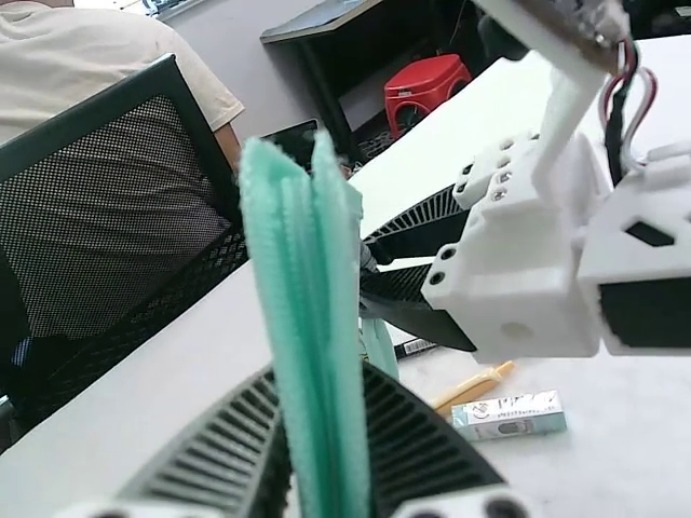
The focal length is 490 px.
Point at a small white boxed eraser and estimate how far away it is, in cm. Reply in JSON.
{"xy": [507, 414], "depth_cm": 26.6}
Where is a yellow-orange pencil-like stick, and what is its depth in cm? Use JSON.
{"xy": [475, 386], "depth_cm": 29.9}
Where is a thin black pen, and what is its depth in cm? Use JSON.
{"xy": [416, 348], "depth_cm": 34.6}
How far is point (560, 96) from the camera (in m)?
0.119
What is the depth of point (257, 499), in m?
0.084
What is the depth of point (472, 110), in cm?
63.8
